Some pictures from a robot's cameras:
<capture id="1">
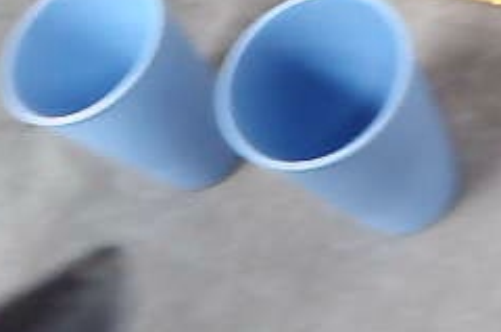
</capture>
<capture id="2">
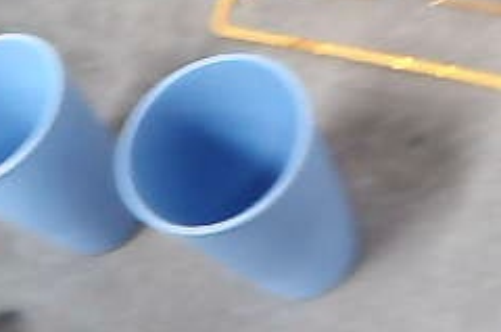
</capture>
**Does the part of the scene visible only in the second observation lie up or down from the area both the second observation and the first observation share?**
Up.

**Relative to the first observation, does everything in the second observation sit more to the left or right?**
Left.

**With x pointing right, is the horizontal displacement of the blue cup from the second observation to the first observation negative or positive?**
Positive.

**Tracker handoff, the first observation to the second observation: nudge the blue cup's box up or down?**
Down.

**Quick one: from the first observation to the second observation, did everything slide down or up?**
Down.

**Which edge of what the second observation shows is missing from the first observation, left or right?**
Right.

